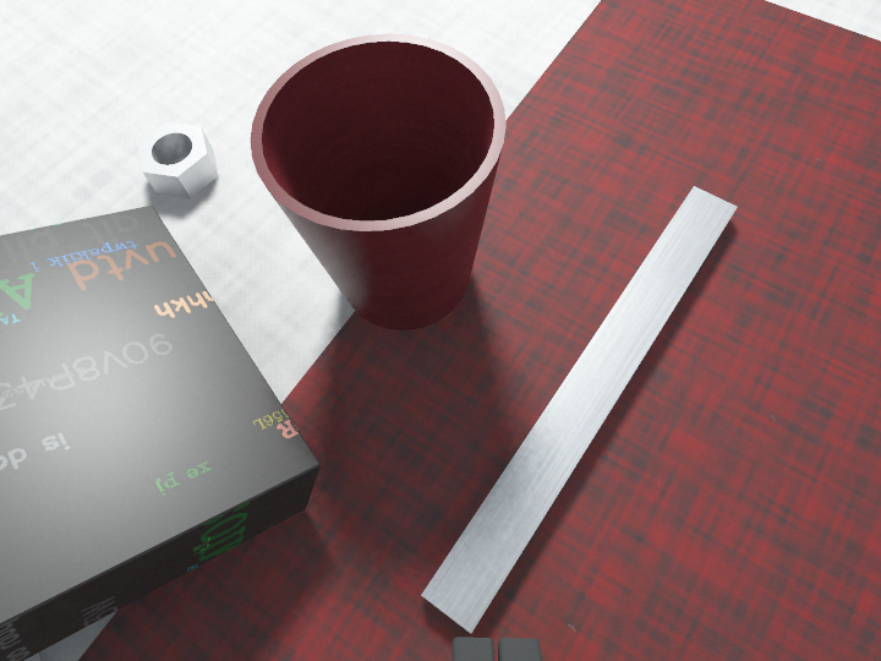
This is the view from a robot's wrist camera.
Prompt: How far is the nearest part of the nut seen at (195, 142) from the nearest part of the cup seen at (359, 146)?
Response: approx. 66 mm

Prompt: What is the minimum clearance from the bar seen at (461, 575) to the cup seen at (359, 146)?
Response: approx. 46 mm

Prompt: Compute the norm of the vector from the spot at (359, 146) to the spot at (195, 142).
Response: approx. 84 mm

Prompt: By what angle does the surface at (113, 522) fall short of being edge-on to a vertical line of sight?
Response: approx. 65°

